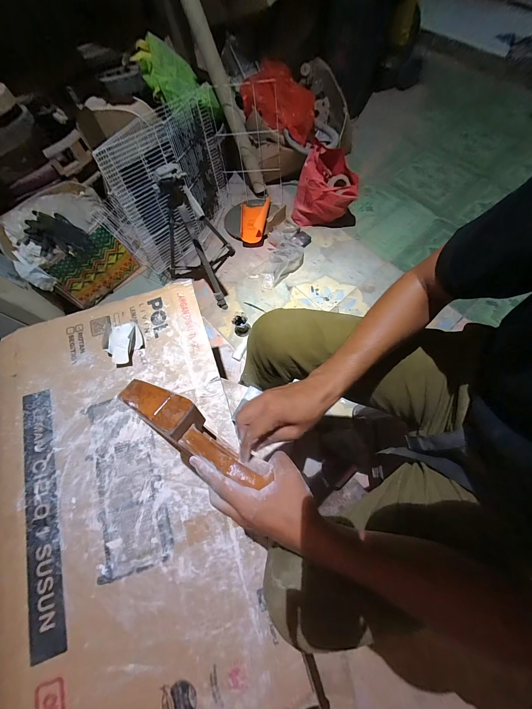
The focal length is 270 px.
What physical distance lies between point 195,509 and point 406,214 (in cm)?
151.9

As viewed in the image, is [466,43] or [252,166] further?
[466,43]

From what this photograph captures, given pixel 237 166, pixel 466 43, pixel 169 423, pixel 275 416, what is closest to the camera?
pixel 169 423

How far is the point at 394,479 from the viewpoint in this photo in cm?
45.8

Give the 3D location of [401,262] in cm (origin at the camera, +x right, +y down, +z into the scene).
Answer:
(62.6, -42.6, 126.8)

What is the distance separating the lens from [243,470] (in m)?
0.334

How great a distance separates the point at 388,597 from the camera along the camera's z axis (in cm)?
29.5

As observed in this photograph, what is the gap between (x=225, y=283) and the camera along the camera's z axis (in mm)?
1270

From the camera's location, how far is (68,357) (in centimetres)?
69.8

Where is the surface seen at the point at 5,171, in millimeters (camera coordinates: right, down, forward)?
(-991, -695, 1040)

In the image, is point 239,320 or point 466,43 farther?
point 466,43

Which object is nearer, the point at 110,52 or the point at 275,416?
the point at 275,416

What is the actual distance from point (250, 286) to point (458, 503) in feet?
3.490

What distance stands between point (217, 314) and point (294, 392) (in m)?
0.918

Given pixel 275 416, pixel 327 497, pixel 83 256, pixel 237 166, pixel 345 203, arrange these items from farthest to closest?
pixel 237 166
pixel 345 203
pixel 83 256
pixel 327 497
pixel 275 416

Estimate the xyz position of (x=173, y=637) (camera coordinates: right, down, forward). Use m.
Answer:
(-0.169, 0.521, 0.503)

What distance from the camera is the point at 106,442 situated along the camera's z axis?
0.625m

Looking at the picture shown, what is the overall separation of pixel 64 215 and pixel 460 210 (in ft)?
5.765

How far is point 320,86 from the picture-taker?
56.20 inches

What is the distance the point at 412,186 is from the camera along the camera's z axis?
141.1 centimetres

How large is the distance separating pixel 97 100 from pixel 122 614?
1530 mm

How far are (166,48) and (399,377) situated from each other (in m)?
1.608

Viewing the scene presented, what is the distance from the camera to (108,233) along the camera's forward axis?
3.615 feet
